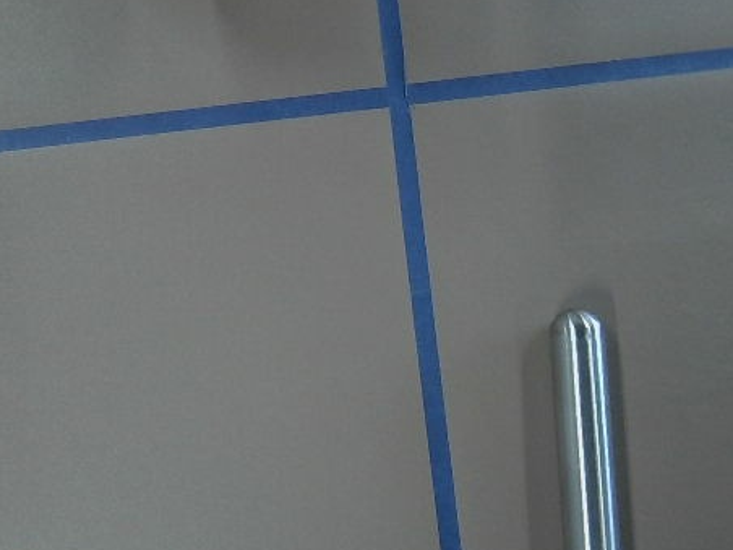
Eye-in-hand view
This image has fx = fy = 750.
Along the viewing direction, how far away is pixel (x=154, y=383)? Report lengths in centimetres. 35.4
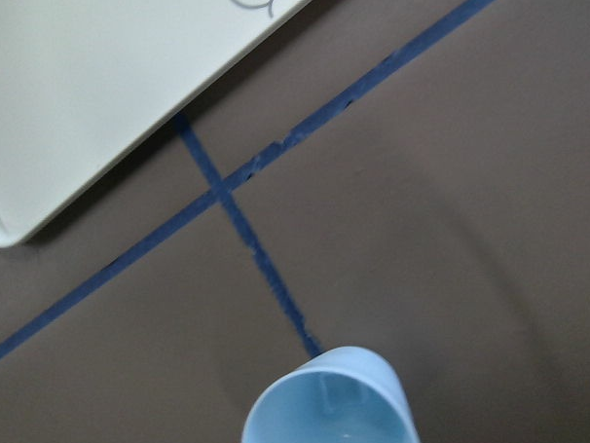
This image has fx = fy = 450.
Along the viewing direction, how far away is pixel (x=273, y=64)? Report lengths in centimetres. 28.3
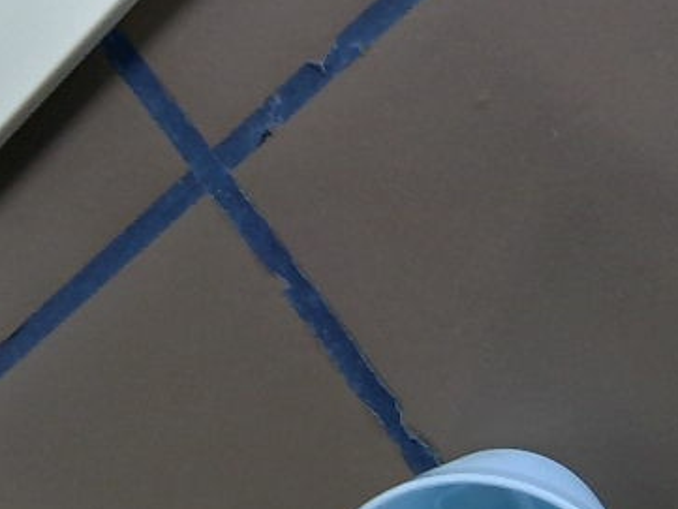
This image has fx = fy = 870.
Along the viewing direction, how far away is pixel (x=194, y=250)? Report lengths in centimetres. 28.5
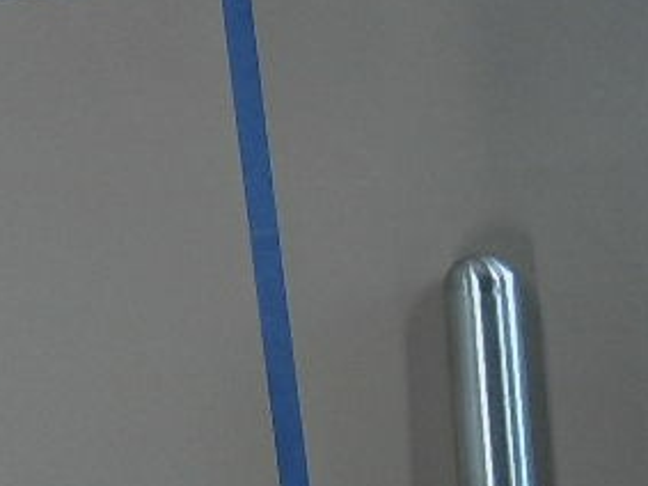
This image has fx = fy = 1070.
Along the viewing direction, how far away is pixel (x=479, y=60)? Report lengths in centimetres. 37.2
